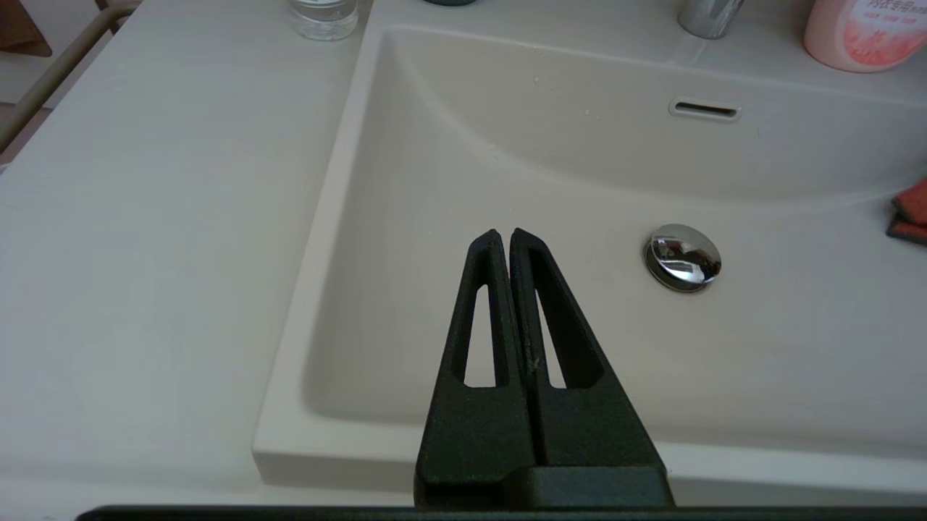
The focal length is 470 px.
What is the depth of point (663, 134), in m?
0.45
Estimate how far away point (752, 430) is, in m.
0.36
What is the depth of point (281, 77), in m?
0.43
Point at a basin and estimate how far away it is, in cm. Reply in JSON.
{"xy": [613, 129], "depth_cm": 44.8}
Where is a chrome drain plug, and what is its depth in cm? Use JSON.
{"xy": [681, 252], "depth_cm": 44.0}
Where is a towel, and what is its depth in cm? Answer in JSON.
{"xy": [30, 42], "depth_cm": 58.2}
